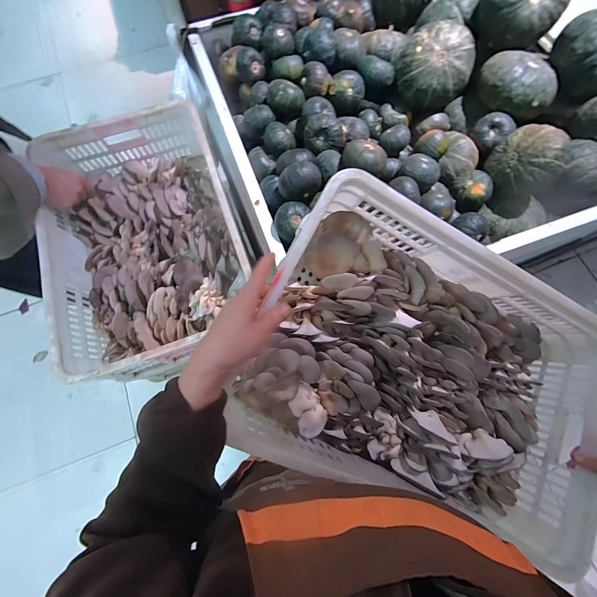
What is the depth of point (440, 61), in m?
0.67
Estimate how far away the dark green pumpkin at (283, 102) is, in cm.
73.2
